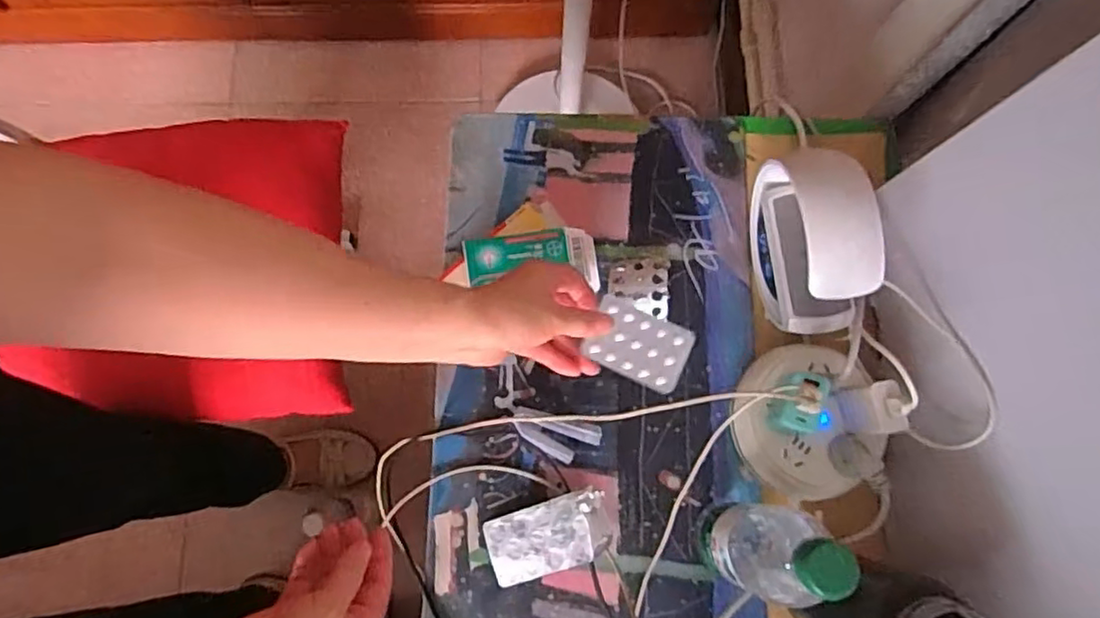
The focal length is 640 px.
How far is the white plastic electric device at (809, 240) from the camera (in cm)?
54.8
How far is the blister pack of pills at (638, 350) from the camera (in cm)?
52.7
